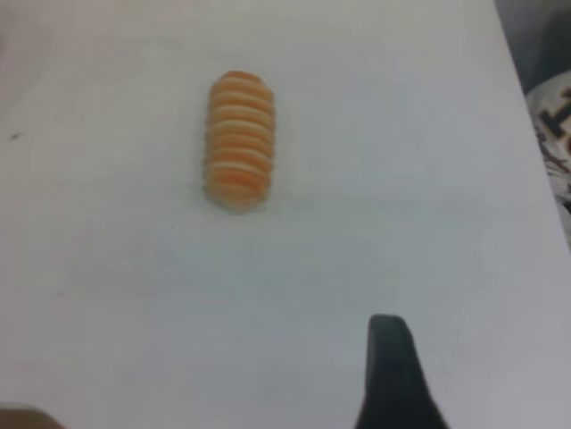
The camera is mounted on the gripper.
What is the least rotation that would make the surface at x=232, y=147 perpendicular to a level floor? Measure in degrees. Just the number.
84
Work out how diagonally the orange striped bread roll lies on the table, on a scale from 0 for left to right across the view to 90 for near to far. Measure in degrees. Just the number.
89
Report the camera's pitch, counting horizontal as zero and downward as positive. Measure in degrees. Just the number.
59
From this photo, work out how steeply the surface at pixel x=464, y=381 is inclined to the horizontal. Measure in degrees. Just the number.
0
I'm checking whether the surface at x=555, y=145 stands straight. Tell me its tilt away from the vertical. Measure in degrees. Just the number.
27
